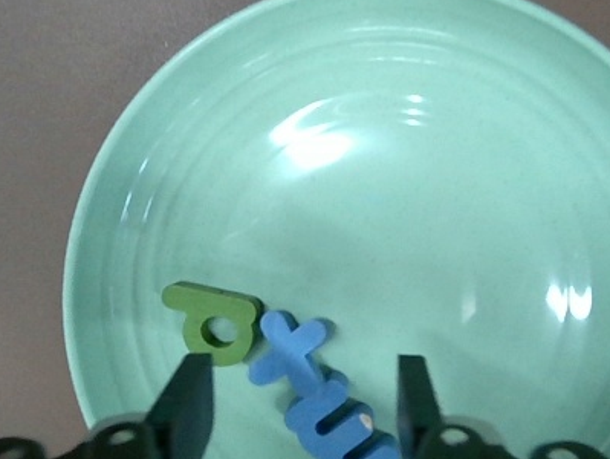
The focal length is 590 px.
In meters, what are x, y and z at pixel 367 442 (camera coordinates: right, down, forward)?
(0.021, 0.071, 0.204)

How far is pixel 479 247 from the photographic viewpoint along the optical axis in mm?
194

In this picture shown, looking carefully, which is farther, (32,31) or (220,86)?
(32,31)

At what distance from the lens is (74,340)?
0.626 feet

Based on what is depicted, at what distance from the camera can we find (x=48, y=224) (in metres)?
0.218

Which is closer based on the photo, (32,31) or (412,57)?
(412,57)

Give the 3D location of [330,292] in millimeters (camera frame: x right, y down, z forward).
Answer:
(9, 21, 203)

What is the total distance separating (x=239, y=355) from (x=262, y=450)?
35mm

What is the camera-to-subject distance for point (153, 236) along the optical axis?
20.2 centimetres

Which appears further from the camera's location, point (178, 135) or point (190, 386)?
point (178, 135)

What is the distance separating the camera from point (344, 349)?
205 mm

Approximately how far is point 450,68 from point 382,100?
2.4 centimetres

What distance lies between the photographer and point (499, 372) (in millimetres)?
198

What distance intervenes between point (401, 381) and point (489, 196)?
7.6 centimetres

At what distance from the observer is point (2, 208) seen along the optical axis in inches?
8.65

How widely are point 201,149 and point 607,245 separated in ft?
0.444

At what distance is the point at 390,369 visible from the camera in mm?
203

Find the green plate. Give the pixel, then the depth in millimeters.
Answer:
[457, 113], 189 millimeters
